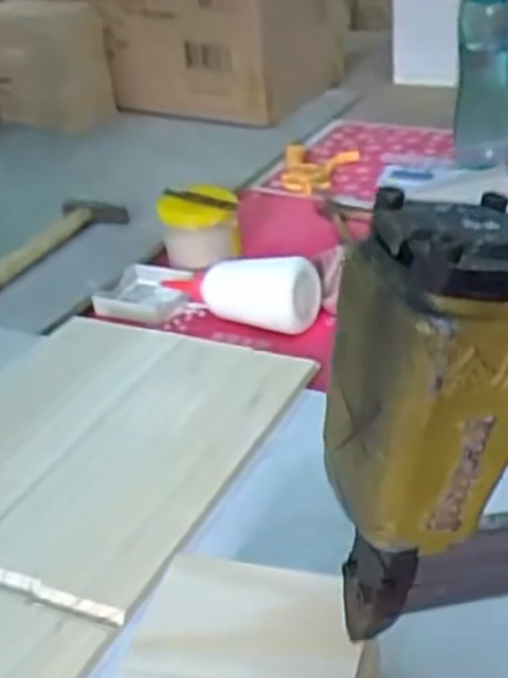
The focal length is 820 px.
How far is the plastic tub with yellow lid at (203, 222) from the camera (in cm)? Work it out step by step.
Edge pixels: (198, 184), (198, 270)
True size ≈ 8.7 cm
Size in pixels = 270 - 184 = 86 px
Depth = focal length * true size / size in pixels = 820 * 8.7 / 86 = 83.0 cm
